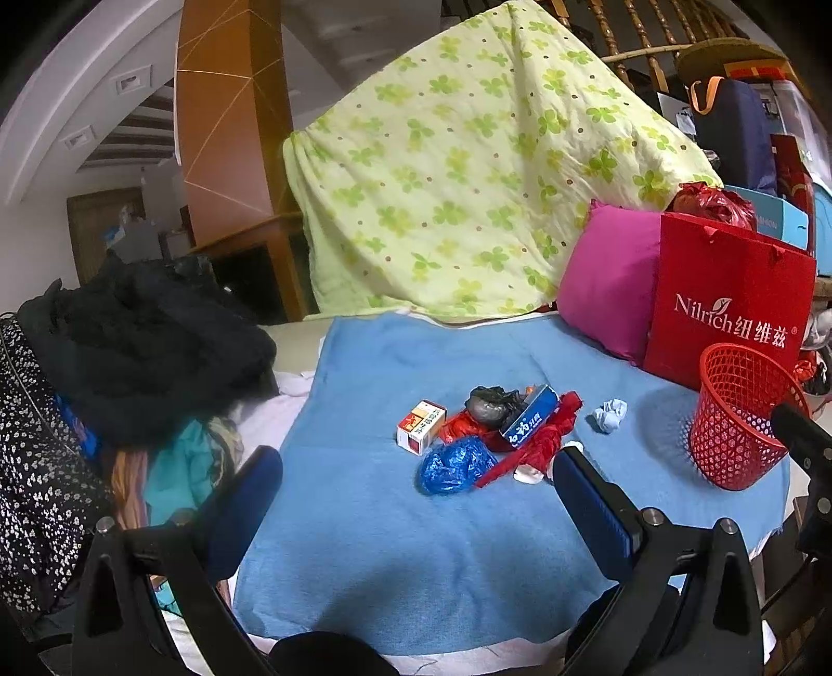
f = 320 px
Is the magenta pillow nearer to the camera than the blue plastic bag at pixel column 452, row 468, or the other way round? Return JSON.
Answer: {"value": "blue plastic bag"}
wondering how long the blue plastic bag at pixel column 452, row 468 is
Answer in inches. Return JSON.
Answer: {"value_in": 4.0}
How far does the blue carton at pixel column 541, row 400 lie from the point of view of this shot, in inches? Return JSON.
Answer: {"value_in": 15.5}
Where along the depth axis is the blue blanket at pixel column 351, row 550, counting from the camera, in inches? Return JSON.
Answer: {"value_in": 13.5}
